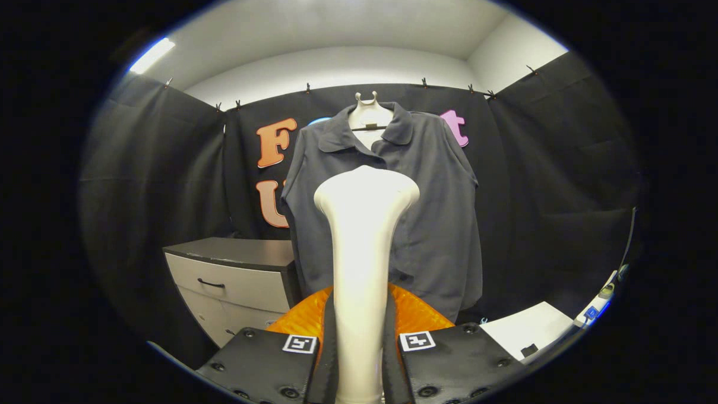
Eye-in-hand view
The low cabinet at pixel (x=236, y=274) has a depth from the camera of 15.5 in.
The 3D distance between the white garment steamer at pixel (x=360, y=263) and the low cabinet at pixel (x=236, y=274) comes to 18.0 in.
The additional distance from the camera to the surface at (x=450, y=306), beyond the white garment steamer at pixel (x=360, y=263), is 9.5 in.
